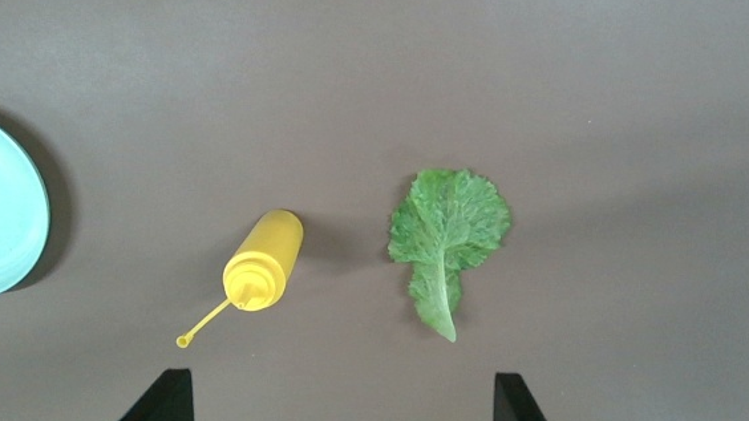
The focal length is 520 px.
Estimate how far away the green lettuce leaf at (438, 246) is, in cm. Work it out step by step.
True size ≈ 14.0 cm
Edge pixels: (413, 298), (473, 174)
Apparent size = √((473 − 413)² + (298 − 174)²) = 138 px
Distance from the camera = focal length × true size / apparent size = 520 × 14.0 / 138 = 52.8 cm
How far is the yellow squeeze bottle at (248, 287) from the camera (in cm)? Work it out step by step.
True size ≈ 4.3 cm
Edge pixels: (223, 271), (272, 303)
Apparent size = √((272 − 223)² + (303 − 271)²) = 59 px
Distance from the camera = focal length × true size / apparent size = 520 × 4.3 / 59 = 37.9 cm
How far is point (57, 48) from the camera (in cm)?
48.3
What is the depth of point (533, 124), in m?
0.509
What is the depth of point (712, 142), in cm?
51.7
